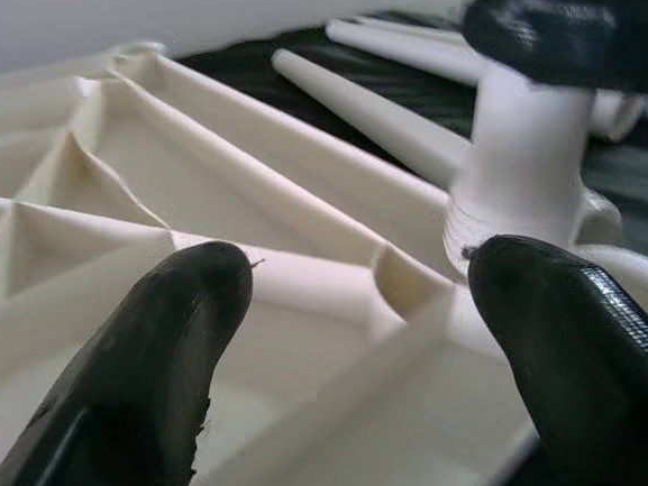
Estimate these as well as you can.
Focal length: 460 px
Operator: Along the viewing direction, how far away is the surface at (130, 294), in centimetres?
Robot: About 7.2 centimetres.
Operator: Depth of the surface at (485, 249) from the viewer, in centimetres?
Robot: About 9.8 centimetres.
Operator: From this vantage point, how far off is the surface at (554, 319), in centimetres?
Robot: That's 7.2 centimetres.
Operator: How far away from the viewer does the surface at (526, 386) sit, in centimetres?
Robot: 8.0 centimetres or so.
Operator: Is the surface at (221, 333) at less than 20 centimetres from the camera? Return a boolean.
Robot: True
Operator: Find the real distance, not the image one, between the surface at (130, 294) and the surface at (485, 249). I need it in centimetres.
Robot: 7.0 centimetres
